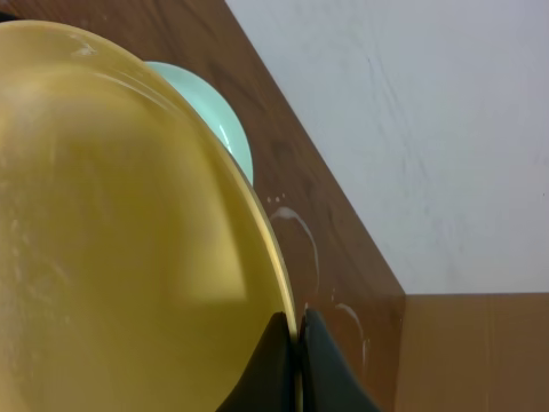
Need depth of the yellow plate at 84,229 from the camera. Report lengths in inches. about 5.0 inches
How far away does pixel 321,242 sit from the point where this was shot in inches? about 23.9 inches
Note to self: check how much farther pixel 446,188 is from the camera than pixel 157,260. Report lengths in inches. about 19.7 inches
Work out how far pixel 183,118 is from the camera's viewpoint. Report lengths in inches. about 4.4 inches
